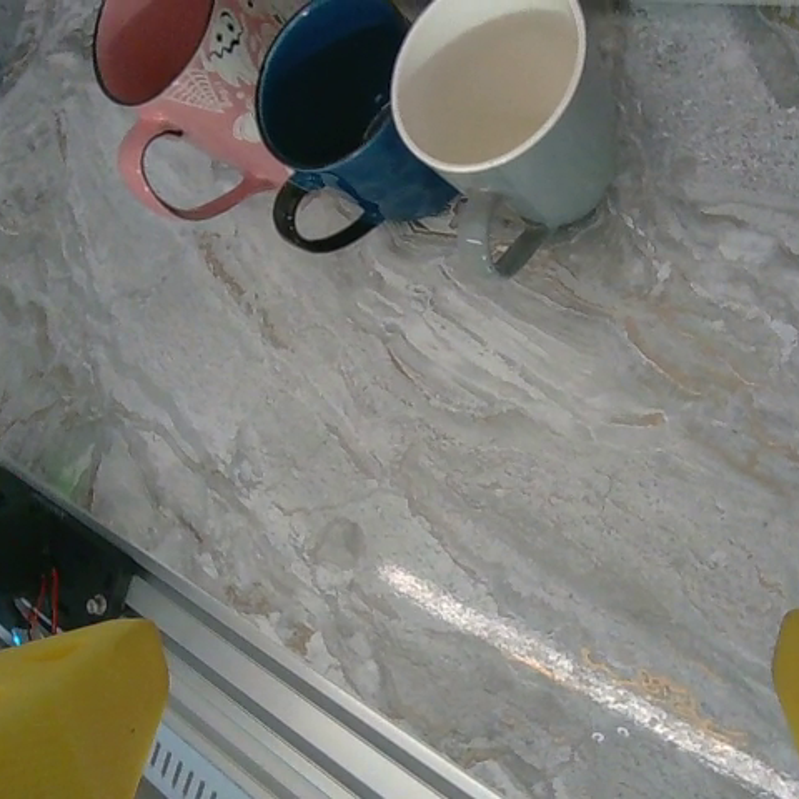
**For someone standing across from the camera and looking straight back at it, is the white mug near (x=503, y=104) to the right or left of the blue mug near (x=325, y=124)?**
left

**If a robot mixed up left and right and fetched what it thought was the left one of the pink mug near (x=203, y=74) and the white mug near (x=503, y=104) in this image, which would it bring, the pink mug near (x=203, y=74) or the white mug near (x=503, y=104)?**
the white mug

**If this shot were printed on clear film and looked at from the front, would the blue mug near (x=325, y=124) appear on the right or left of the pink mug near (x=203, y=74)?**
right

